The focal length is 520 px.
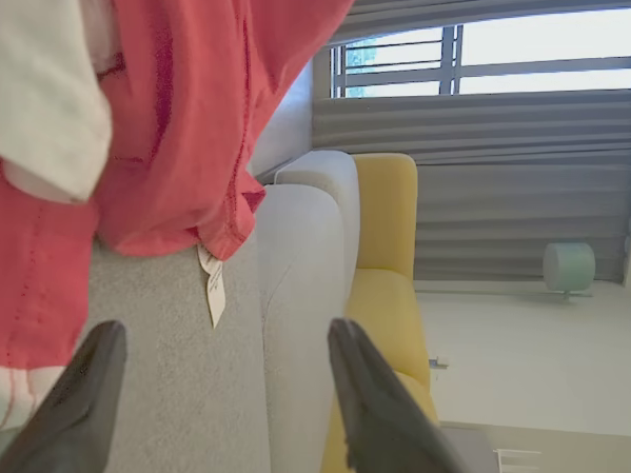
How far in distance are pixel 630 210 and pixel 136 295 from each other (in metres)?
4.00

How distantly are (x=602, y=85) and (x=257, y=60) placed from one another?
398.2 cm

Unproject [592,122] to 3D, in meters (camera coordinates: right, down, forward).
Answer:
(1.677, -0.684, 3.556)

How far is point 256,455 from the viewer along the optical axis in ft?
1.24

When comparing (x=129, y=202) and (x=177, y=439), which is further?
(x=177, y=439)

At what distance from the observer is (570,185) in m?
3.63

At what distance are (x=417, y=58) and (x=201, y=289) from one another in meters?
3.71

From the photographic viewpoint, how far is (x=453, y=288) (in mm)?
3632

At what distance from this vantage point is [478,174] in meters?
3.65

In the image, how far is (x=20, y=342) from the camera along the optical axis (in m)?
0.10

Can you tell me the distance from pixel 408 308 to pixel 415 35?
6.869ft

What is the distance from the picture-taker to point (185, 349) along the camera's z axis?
231 mm

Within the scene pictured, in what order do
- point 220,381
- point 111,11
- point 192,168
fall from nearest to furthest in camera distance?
point 111,11 < point 192,168 < point 220,381

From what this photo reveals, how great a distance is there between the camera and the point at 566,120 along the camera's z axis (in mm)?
3562

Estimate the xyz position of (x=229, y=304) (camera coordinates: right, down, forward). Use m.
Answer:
(-0.052, 0.041, 0.303)

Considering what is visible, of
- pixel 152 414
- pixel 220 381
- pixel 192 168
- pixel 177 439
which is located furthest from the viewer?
pixel 220 381

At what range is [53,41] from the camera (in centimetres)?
8.1

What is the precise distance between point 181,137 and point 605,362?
282.4 centimetres

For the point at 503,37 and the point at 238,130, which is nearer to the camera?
the point at 238,130

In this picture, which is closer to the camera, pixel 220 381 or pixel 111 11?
pixel 111 11

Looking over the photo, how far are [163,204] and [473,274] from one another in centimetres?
384.6

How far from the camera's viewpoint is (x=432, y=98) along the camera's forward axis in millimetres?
3594

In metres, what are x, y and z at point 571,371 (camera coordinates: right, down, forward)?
(1.120, 0.604, 2.426)
